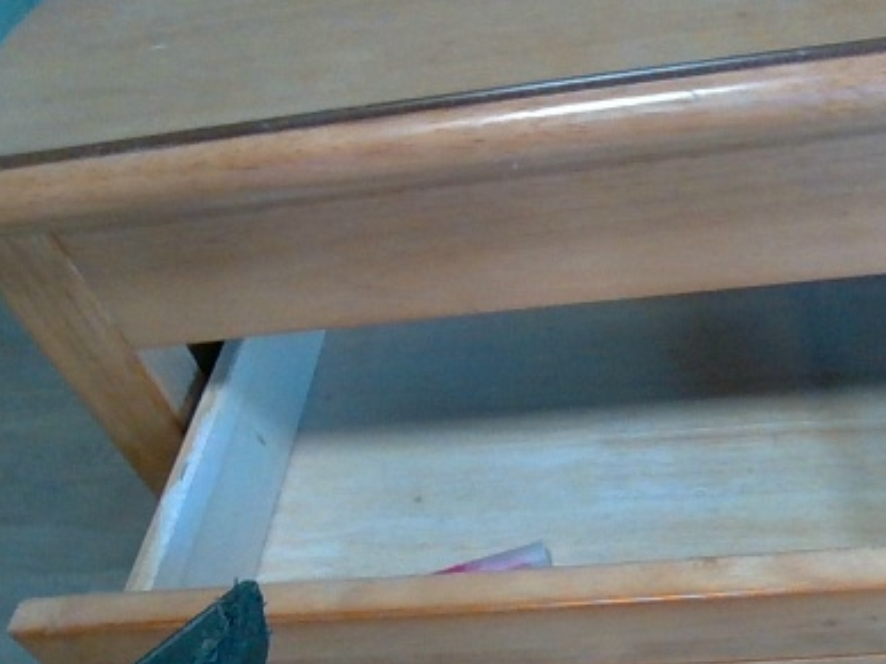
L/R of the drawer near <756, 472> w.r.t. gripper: right
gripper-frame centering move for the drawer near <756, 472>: 9 centimeters to the right / 17 centimeters down
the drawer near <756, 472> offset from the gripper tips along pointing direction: 27 centimeters
